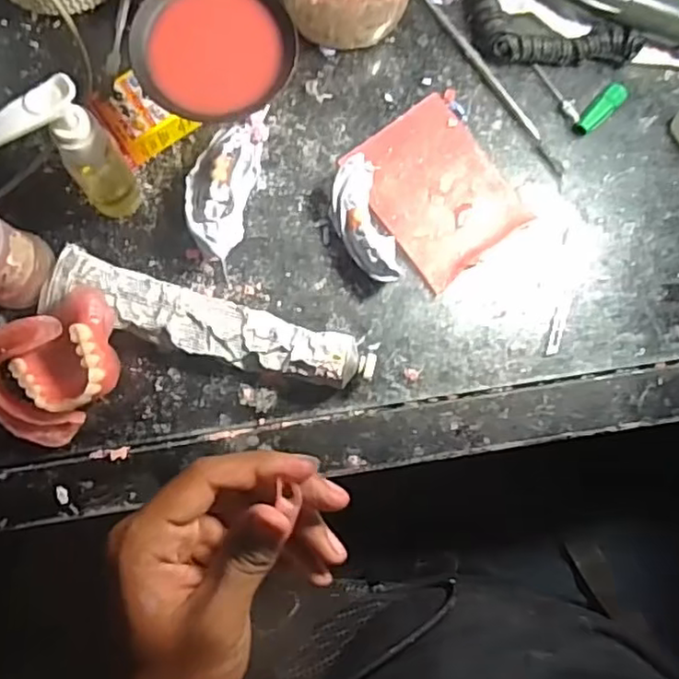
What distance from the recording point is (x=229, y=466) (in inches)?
11.19

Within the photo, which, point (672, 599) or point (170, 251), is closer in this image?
point (170, 251)

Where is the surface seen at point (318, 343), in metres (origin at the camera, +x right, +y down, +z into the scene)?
(-0.012, 0.002, 0.353)

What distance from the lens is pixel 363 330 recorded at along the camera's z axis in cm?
38.0

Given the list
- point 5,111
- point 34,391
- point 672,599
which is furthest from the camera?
point 672,599

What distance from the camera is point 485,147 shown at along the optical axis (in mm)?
399

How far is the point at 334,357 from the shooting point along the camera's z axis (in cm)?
34.9

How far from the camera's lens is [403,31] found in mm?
406

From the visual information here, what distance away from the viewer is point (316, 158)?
39.1 cm

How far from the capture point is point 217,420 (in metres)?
0.370

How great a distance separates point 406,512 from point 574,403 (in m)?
0.216

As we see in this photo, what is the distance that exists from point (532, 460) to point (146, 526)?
1.251ft

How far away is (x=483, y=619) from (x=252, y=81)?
32.1cm

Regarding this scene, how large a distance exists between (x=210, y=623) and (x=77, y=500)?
0.133 metres

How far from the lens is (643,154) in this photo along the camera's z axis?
0.405 m

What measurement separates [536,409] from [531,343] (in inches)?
1.54

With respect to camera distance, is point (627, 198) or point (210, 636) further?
point (627, 198)

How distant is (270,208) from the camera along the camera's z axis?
1.265ft

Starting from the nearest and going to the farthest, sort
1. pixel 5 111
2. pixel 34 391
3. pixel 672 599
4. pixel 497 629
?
pixel 5 111 → pixel 34 391 → pixel 497 629 → pixel 672 599

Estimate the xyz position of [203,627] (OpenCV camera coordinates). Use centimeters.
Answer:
(-5.7, 12.1, 26.7)

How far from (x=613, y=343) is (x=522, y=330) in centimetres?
5.5

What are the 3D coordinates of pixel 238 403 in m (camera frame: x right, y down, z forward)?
(-0.058, 0.037, 0.370)

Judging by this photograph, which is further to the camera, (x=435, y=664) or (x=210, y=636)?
(x=435, y=664)
